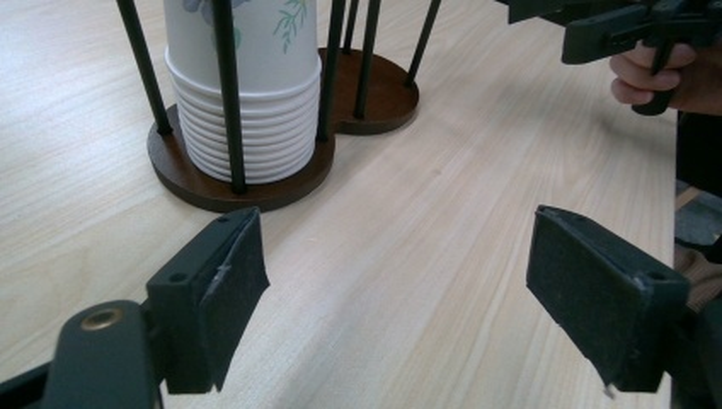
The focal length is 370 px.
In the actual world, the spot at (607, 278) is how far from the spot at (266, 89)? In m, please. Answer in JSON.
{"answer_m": 0.141}
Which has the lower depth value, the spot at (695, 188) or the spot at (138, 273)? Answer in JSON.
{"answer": "spot at (138, 273)"}
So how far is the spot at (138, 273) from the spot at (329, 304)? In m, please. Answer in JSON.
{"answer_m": 0.086}
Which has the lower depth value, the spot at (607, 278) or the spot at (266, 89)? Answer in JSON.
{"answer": "spot at (607, 278)"}
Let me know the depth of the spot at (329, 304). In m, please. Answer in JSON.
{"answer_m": 0.170}
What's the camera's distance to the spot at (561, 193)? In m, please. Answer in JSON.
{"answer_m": 0.251}
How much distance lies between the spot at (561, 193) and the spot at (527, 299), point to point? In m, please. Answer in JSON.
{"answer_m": 0.098}
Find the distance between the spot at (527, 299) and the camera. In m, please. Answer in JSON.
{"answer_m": 0.190}
